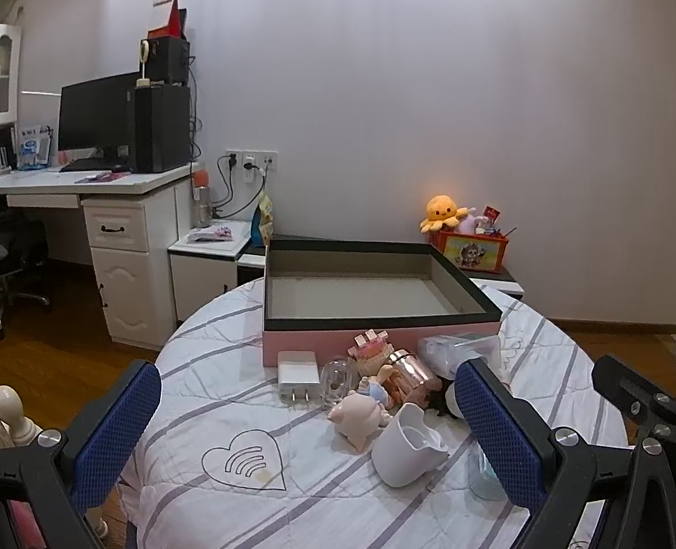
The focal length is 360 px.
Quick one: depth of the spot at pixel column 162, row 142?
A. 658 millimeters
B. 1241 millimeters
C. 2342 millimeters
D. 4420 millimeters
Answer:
B
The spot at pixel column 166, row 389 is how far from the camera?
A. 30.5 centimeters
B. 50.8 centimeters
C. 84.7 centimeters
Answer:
A
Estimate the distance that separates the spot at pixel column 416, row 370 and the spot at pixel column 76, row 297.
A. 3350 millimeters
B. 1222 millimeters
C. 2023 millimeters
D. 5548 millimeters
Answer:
C
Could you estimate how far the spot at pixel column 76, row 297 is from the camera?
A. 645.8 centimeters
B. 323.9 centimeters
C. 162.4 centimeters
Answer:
C
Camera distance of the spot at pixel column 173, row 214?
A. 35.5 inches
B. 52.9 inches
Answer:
B
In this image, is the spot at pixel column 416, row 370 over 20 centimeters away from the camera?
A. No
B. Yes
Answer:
B
